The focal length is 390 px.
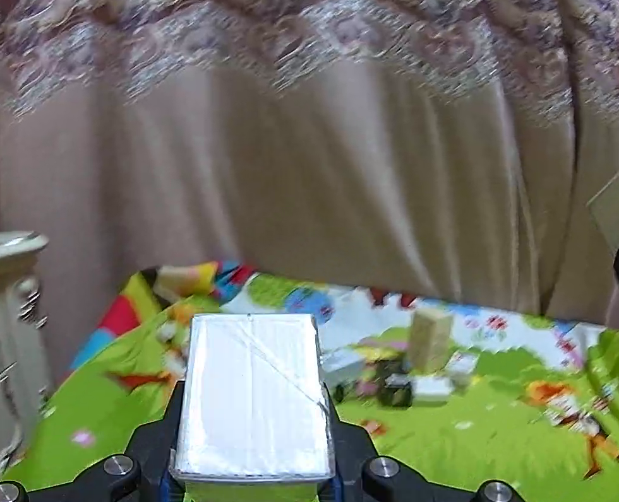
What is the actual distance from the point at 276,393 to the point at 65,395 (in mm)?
361

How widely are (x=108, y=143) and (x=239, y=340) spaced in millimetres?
705

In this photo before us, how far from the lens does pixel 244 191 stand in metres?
0.76

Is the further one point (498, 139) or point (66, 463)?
point (498, 139)

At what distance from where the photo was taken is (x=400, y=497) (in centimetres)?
6.6

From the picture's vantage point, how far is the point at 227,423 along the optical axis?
0.263 ft

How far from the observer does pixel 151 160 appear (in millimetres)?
654

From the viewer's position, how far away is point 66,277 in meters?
0.67

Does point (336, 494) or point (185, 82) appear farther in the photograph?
point (185, 82)

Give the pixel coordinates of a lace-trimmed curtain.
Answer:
[318,105]

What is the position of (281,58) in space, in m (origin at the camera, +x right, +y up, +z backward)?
(-0.038, 0.340, -0.628)

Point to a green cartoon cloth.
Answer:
(475, 459)

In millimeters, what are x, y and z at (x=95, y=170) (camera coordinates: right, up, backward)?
(-419, 171, -682)

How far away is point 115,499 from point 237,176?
72.8cm

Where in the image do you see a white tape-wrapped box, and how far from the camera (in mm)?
(254,370), 90 mm

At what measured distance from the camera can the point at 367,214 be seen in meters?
0.71

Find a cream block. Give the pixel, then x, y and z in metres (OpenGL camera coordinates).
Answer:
(432, 342), at (0.194, -0.138, -0.575)

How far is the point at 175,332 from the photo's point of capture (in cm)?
51.9

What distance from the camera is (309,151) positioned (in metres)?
0.69

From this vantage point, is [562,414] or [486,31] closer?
[562,414]

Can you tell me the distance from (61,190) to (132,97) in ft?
0.77
